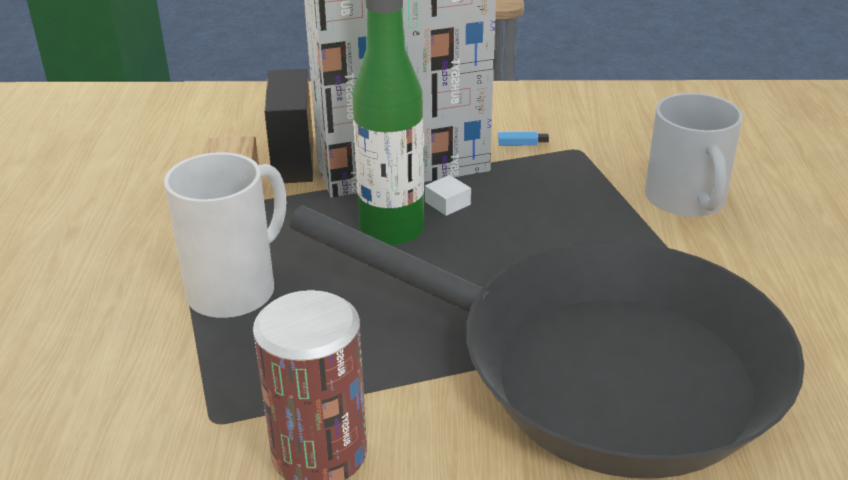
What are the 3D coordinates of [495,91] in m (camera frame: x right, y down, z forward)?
(0.083, -0.173, 1.144)

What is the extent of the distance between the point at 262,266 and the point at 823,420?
0.443 m

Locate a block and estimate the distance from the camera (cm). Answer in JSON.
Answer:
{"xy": [447, 195], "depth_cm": 92.3}

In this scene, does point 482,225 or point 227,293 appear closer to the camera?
point 227,293

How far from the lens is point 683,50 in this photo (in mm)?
3167

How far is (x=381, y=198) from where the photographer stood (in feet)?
2.826

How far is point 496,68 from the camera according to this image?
9.043 feet

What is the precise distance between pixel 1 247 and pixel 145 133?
229mm

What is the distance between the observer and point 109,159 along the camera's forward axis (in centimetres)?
102.3

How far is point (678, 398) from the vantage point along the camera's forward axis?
718 millimetres

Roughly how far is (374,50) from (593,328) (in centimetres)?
28.6

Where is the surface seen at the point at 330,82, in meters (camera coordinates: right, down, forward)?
(-0.084, -0.142, 0.887)

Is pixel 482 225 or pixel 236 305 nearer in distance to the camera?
pixel 236 305

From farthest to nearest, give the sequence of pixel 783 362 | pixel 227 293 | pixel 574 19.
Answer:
1. pixel 574 19
2. pixel 227 293
3. pixel 783 362

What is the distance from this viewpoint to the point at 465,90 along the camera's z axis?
3.061 ft

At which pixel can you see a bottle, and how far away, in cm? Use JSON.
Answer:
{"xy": [388, 131], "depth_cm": 82.3}

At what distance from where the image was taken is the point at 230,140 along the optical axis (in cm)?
95.5

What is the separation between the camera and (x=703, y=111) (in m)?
0.941

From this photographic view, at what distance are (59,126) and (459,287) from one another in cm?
56.1
